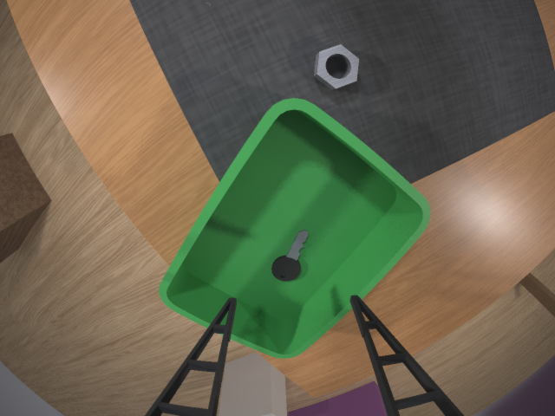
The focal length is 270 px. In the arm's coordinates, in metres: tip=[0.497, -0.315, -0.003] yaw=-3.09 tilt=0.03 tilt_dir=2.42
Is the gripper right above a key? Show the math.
Key: pixel (290, 260)
Spot straight below the gripper: (289, 261)
Error right in the picture ≈ 0.000 m
Error up in the picture ≈ 0.002 m
Picture right, in the arm's axes = (cos(yaw), sin(yaw)) = (cos(-3.09), sin(-3.09)) = (-0.999, -0.052)
Picture up, in the arm's axes = (-sin(yaw), cos(yaw)) = (0.052, -0.999)
Move = error right * picture right + error up * picture up = 0.000 * (-0.999, -0.052) + 0.002 * (0.052, -0.999) = (0.000, -0.002) m
Goal = tip + move = (0.497, -0.315) + (0.000, -0.002) = (0.497, -0.317) m
Length of the move = sqrt(0.000^2 + (-0.002)^2) = 0.002 m
Lined up (within 0.02 m)? 0.002 < 0.02, so yes
